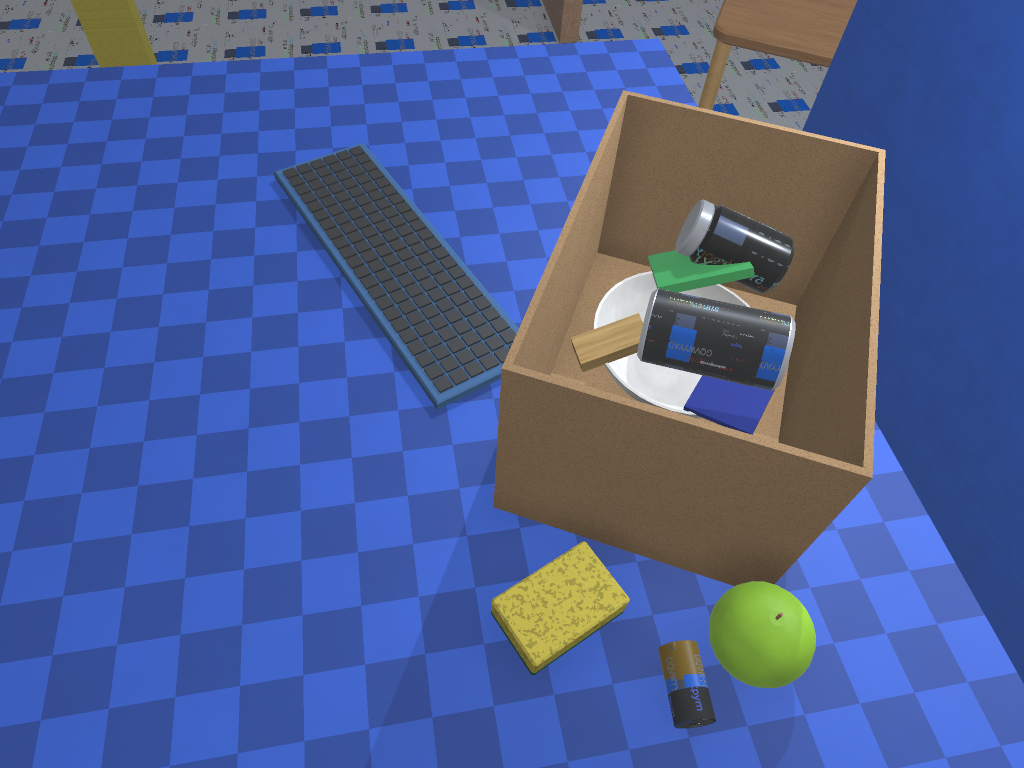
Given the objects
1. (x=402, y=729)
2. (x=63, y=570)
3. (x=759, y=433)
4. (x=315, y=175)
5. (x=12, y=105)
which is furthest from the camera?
(x=12, y=105)

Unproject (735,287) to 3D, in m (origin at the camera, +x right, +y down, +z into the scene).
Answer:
(0.271, -0.117, 0.880)

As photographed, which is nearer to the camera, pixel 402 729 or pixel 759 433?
pixel 402 729

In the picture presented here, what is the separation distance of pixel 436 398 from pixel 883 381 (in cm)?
92.6

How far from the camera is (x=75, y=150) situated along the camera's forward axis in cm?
98.2

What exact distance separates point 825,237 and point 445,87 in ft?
2.043

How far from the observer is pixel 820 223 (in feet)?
2.543

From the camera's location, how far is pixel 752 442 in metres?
0.493

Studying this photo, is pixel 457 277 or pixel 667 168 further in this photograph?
pixel 457 277

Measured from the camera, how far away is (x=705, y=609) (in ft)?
2.126

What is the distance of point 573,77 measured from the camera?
3.756 ft

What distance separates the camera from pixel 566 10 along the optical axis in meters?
2.350

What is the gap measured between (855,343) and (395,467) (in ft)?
1.411

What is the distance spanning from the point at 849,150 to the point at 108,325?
2.621ft

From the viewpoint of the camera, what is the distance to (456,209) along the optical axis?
0.948 m

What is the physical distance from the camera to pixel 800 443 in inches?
26.14

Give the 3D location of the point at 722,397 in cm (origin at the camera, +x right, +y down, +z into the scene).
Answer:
(19.8, 1.3, 68.3)
